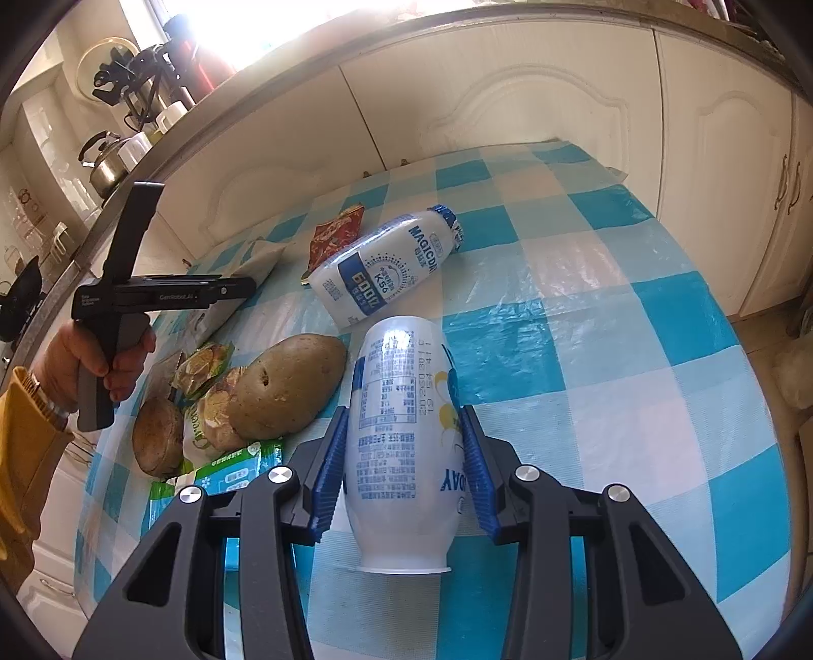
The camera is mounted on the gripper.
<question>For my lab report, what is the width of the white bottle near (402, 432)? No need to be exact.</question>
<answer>about 4 cm</answer>
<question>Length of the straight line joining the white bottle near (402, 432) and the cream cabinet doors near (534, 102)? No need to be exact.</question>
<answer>about 39 cm</answer>
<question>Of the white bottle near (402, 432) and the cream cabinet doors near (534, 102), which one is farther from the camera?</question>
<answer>the cream cabinet doors</answer>
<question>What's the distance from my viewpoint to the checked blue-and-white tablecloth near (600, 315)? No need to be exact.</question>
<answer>about 14 cm</answer>
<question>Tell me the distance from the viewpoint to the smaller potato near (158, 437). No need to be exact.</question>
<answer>about 16 cm</answer>
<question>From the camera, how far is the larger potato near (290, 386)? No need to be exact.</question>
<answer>about 15 cm</answer>
